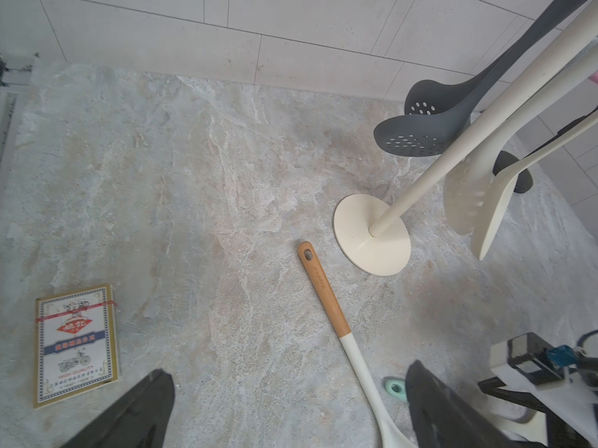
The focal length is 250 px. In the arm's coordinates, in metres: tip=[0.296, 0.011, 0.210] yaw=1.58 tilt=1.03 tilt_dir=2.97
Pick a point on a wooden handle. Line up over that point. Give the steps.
Wooden handle: pixel (324, 290)
Spot straight below the gripper: (237, 386)
Gap right in the picture ≈ 0.096 m
Gap up in the picture ≈ 0.099 m
Picture right, in the arm's axes = (cos(yaw), sin(yaw)) = (cos(1.58), sin(1.58)) = (-0.009, 1.000)
Picture up, in the arm's axes = (-sin(yaw), cos(yaw)) = (-1.000, -0.009)
Move = gap right × picture right + gap up × picture up = 0.096 × (-0.009, 1.000) + 0.099 × (-1.000, -0.009) = (-0.100, 0.095) m
Goal = tip + move = (0.296, 0.011) + (-0.100, 0.095) = (0.196, 0.106) m
Distance to move = √((-0.100)² + 0.095²) = 0.138 m
Lined up to begin with (within 0.02 m)? 0.138 ≥ 0.02, so no
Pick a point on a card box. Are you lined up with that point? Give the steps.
Card box: pixel (75, 345)
Spot straight below the gripper: (237, 386)
Gap right in the picture ≈ -0.150 m
Gap up in the picture ≈ 0.030 m
Picture right, in the arm's axes = (cos(yaw), sin(yaw)) = (cos(1.58), sin(1.58)) = (-0.009, 1.000)
Picture up, in the arm's axes = (-sin(yaw), cos(yaw)) = (-1.000, -0.009)
Move = gap right × picture right + gap up × picture up = -0.150 × (-0.009, 1.000) + 0.030 × (-1.000, -0.009) = (-0.029, -0.150) m
Goal = tip + move = (0.296, 0.011) + (-0.029, -0.150) = (0.267, -0.139) m
Distance to move = √((-0.029)² + (-0.150)²) = 0.153 m
Lined up (within 0.02 m)? 0.153 ≥ 0.02, so no
